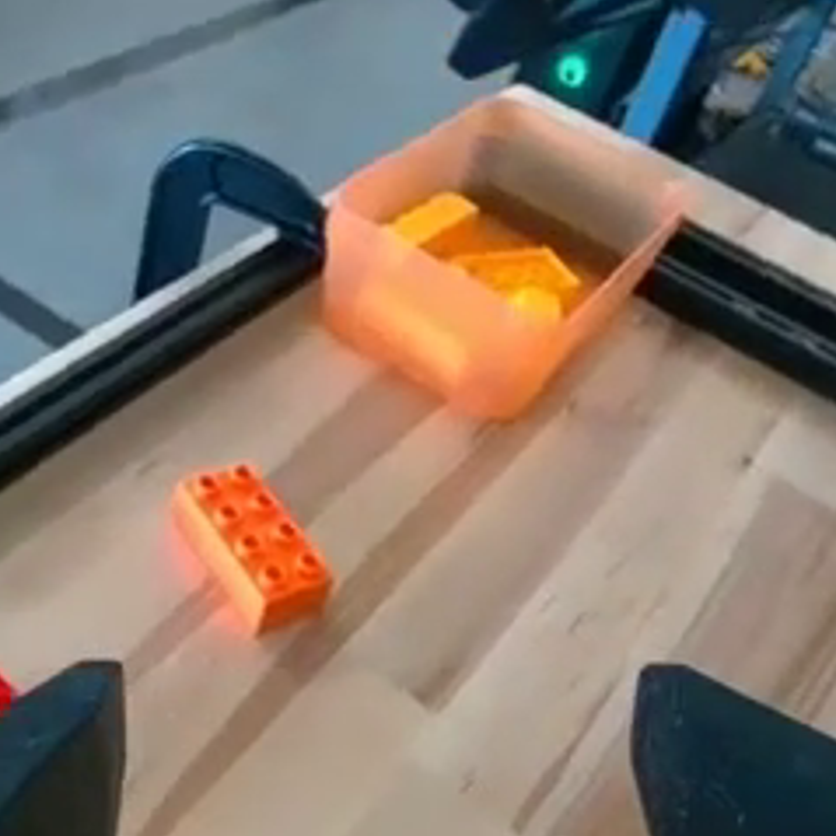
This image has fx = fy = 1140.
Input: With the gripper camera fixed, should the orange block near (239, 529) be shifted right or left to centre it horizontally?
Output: right
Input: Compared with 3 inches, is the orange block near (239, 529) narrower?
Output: yes
